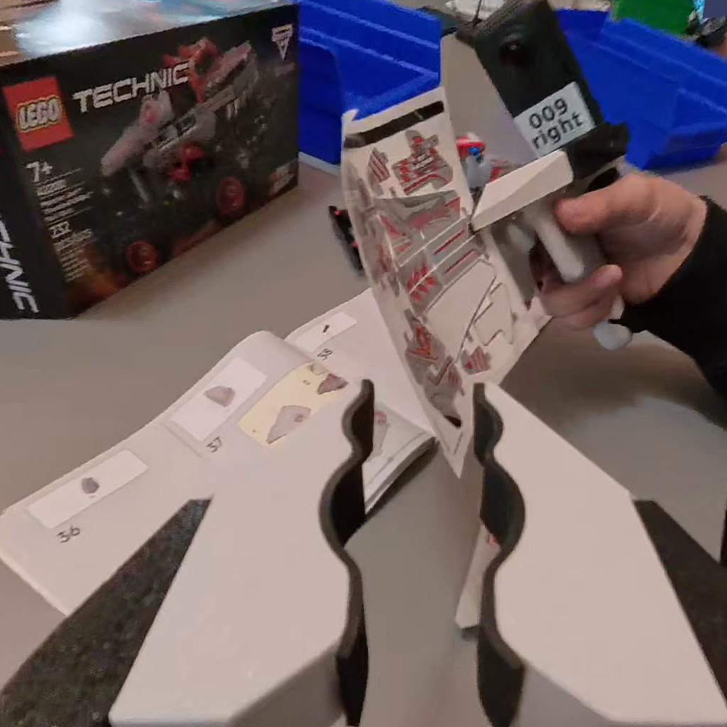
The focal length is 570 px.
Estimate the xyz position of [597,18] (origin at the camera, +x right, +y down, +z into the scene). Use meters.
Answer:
(0.369, -0.512, 0.929)

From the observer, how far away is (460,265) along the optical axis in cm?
23.2

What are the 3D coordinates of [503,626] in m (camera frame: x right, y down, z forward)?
(0.019, 0.034, 0.068)

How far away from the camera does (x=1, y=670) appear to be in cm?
23.1

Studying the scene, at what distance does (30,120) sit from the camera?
0.338m

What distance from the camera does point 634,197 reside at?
299 millimetres

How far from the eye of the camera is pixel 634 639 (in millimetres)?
64

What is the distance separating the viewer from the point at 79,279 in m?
0.396

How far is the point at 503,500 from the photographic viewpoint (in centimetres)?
9.7

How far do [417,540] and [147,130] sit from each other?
1.001 feet

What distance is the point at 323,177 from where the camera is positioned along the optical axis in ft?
1.968

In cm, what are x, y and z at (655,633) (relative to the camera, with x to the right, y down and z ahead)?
(3.8, 3.5, 6.5)

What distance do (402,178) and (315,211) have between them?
13.51 inches

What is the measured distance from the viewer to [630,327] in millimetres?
370

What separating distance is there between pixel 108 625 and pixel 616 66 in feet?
2.774
